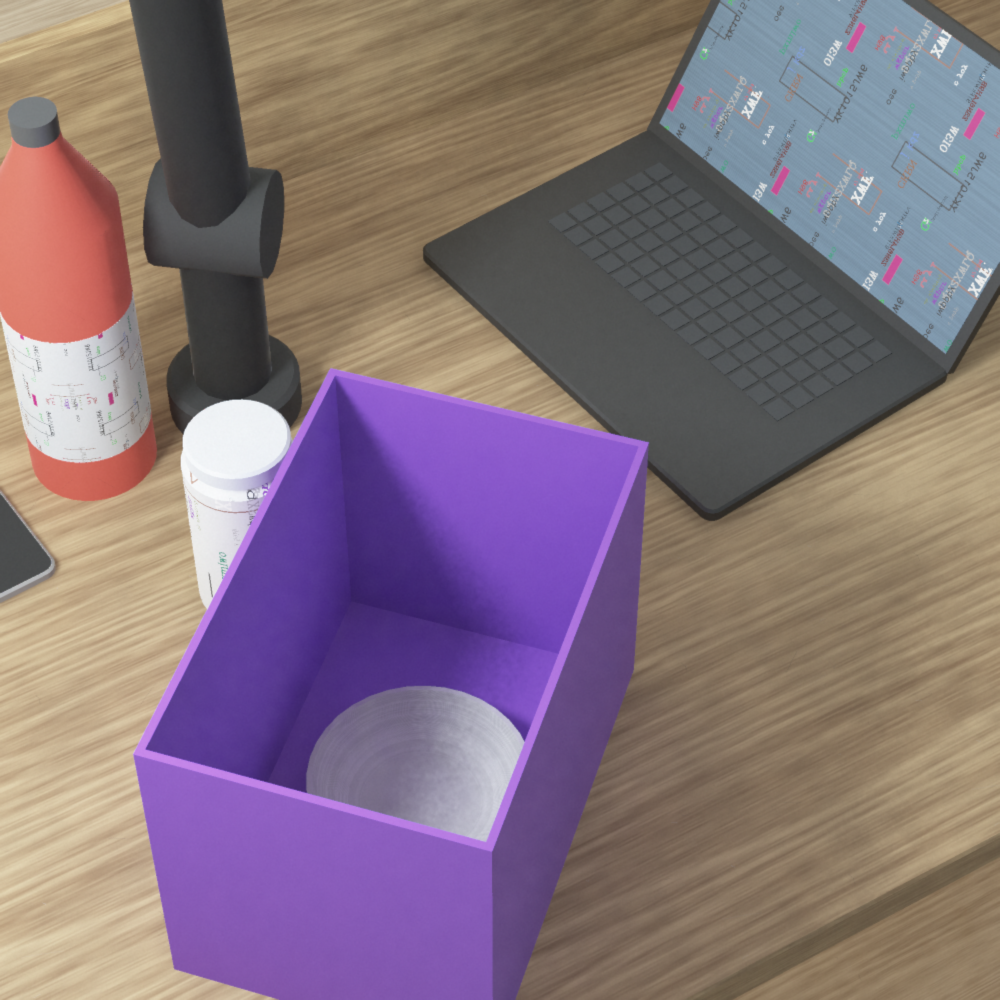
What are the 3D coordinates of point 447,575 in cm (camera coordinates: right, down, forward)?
(-3.4, 4.9, 161.5)

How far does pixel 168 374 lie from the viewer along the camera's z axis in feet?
5.80

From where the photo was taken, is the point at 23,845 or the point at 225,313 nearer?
the point at 23,845

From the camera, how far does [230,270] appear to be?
164.3 cm

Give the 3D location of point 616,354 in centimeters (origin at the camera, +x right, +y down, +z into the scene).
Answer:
(8.5, -10.6, 180.9)

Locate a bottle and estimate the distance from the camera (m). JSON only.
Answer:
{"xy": [70, 314], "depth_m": 1.597}

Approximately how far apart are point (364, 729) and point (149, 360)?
0.39 meters

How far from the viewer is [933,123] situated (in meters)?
1.79

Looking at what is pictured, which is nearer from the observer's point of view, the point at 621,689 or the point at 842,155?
the point at 621,689

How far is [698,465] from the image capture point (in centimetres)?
173.7

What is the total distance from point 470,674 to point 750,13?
59.4 cm

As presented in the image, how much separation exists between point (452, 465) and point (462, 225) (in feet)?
1.35

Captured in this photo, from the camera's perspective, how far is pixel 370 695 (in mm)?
1617

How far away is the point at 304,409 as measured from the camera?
70.44 inches

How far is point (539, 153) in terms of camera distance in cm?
197.3

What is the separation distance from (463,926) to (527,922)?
0.11 meters

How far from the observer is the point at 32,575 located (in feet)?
5.50

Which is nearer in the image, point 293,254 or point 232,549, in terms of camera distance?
point 232,549
